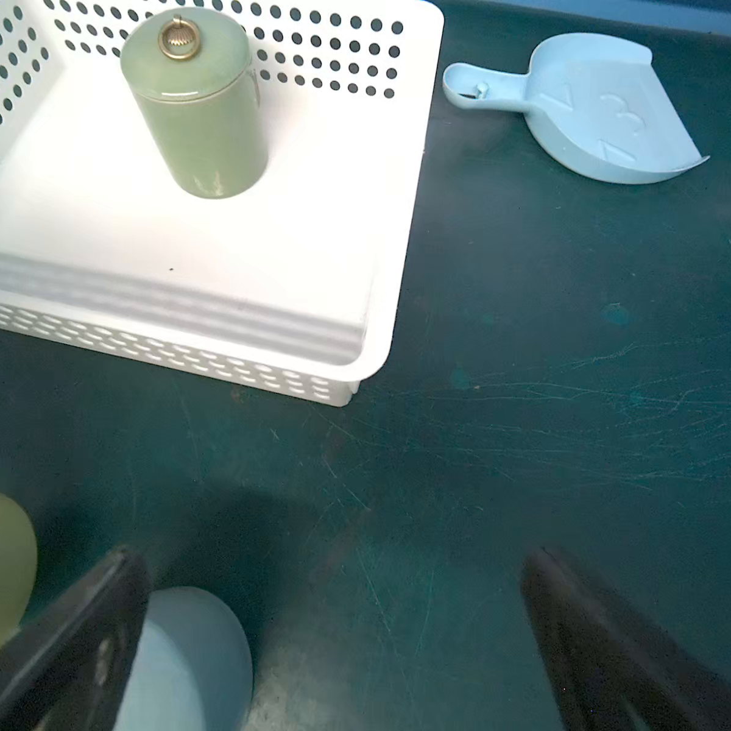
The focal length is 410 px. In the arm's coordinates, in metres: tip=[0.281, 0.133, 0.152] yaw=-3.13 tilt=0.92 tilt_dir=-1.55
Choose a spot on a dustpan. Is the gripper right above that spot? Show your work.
Dustpan: at (597, 108)
Where the gripper would land: (337, 574)
Error right in the image ≈ 0.221 m
Error up in the image ≈ 0.332 m
Image right, in the arm's axes = (cos(yaw), sin(yaw)) = (cos(-3.13), sin(-3.13)) = (-1.000, -0.012)
Image up, in the arm's axes = (-sin(yaw), cos(yaw)) = (0.012, -1.000)
Move = error right × image right + error up × image up = 0.221 × (-1.000, -0.012) + 0.332 × (0.012, -1.000) = (-0.217, -0.335) m
Target = tip + move = (0.281, 0.133) + (-0.217, -0.335) = (0.064, -0.202) m
Length of the move = √((-0.217)² + (-0.335)²) = 0.399 m
Lined up (within 0.02 m)? 0.399 ≥ 0.02, so no
